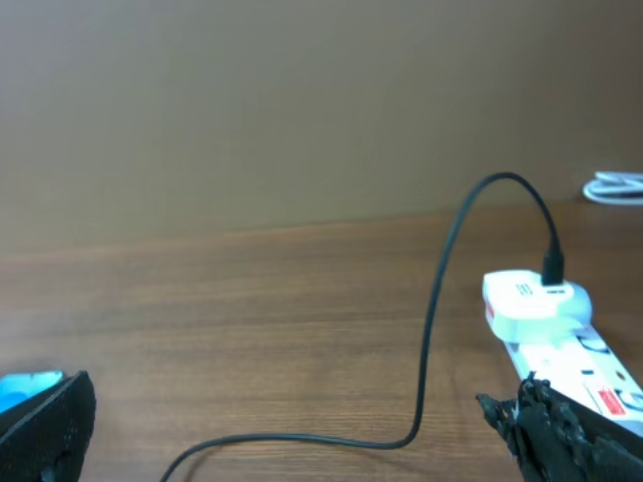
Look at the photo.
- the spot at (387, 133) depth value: 0.589 metres
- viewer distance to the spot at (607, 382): 0.289 metres
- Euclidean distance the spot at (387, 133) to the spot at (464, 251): 0.188 metres
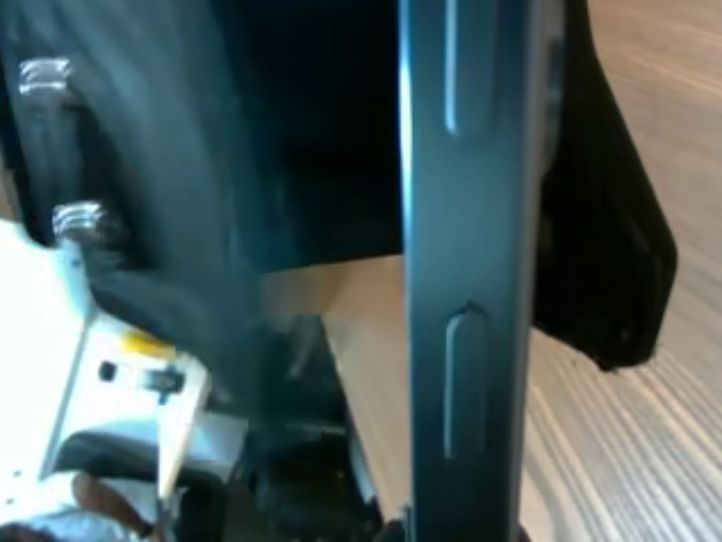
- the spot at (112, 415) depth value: 2.290 metres
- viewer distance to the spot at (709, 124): 0.383 metres
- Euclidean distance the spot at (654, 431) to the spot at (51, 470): 2.281 metres
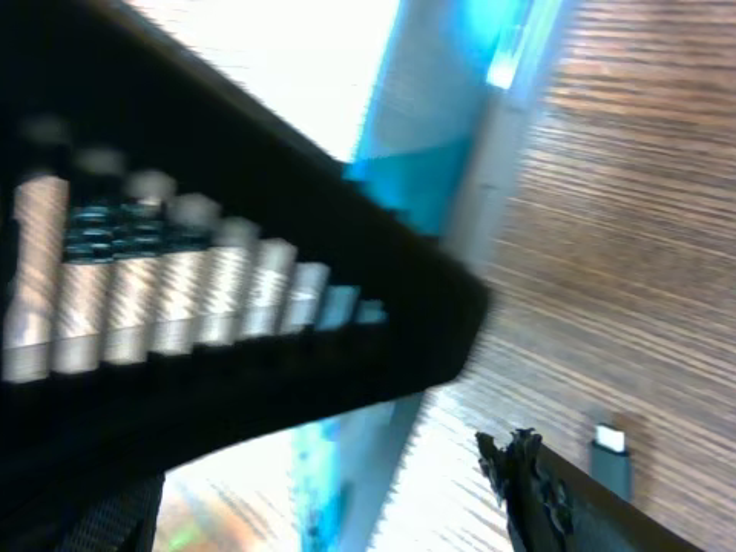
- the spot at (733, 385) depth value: 0.142 metres
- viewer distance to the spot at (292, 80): 0.225 metres
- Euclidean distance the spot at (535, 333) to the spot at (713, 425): 0.053 metres
